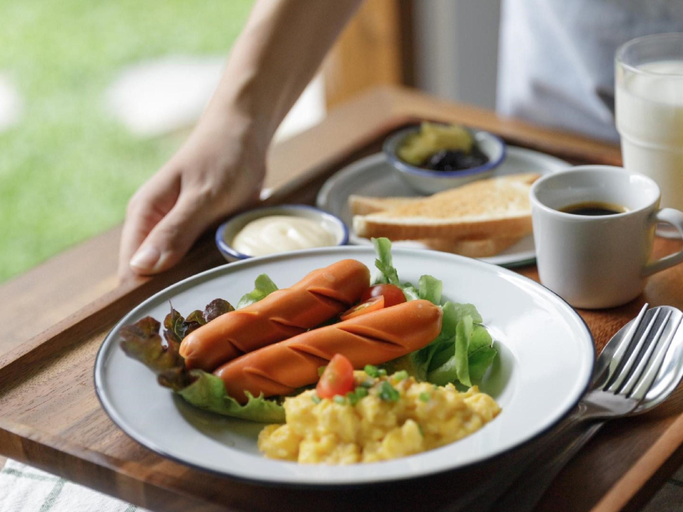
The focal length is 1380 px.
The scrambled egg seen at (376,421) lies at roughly 592 mm from the camera.
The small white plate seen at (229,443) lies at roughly 628 mm from the camera.
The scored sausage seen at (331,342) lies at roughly 651 mm from the camera.
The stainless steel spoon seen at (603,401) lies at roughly 659 mm from the camera.
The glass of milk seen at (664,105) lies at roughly 801 mm from the camera.
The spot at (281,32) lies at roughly 931 mm from the camera.
